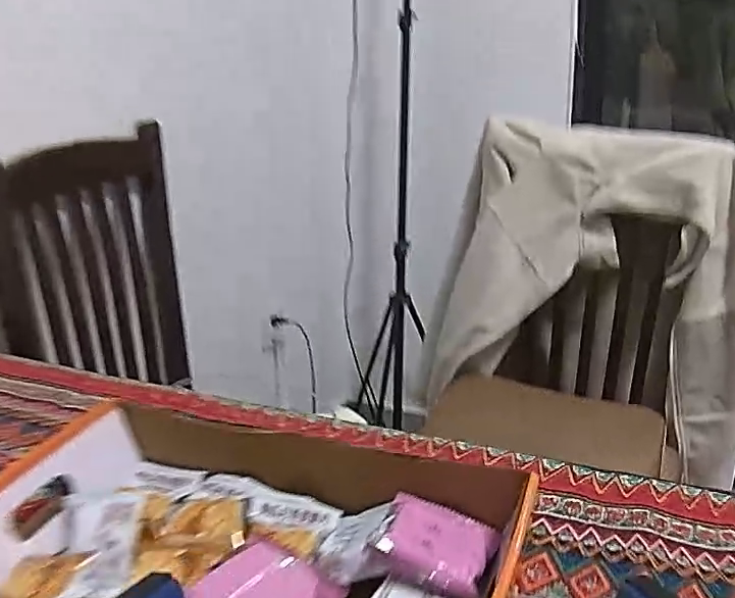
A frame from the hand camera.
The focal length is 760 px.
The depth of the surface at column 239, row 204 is one hundred fifty-three centimetres.
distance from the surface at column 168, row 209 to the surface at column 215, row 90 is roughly twenty-six centimetres
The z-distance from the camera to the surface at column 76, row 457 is fifty-two centimetres.
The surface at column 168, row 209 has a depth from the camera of one hundred thirty-three centimetres.
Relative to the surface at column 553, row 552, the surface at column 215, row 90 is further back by ninety-one centimetres.
